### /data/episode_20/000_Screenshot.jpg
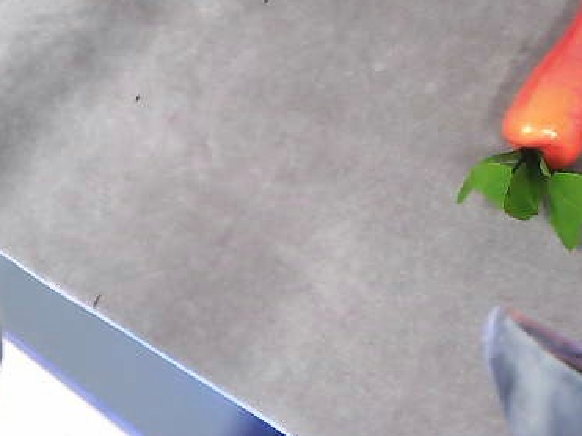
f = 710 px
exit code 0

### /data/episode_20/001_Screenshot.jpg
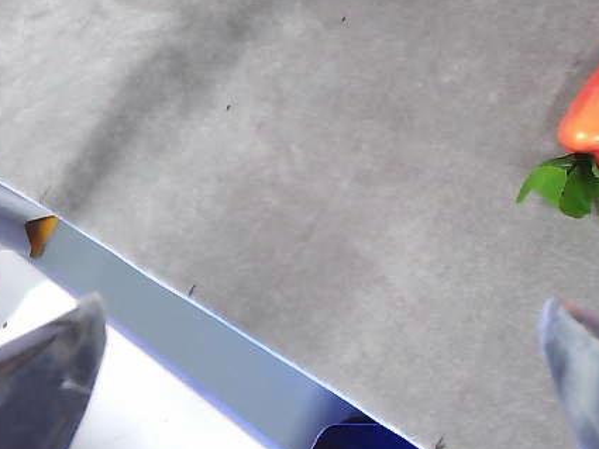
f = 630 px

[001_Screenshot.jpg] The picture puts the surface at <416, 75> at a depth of 45.2cm.
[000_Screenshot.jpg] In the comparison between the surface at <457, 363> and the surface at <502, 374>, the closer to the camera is the surface at <502, 374>.
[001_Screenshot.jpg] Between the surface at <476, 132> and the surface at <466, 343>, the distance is 13.8cm.
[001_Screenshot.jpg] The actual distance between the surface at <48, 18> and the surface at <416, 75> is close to 48.0cm.
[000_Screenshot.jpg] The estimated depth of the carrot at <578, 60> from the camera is 37.0cm.
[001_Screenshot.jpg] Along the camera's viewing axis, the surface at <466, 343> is 37.6cm out.
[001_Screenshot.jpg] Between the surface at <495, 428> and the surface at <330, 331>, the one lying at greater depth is the surface at <330, 331>.
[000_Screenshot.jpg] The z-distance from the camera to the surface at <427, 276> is 39.5cm.
